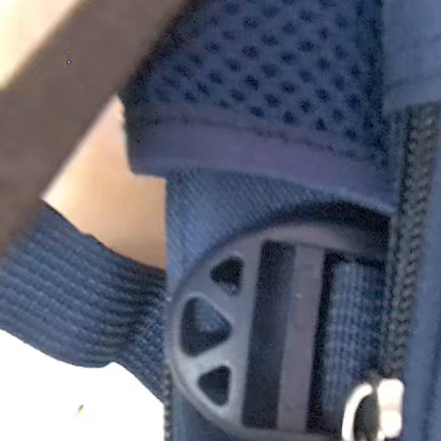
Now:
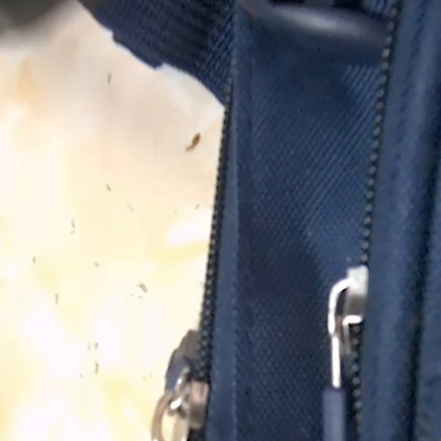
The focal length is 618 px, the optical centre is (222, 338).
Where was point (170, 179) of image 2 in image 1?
out of view
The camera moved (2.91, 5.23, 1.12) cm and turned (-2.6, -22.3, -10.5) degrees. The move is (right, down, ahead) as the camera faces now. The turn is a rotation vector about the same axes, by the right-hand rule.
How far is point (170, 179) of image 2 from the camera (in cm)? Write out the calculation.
Match in image 1: out of view, so can't triangulate
Estimated depth ≈ 15.0 cm
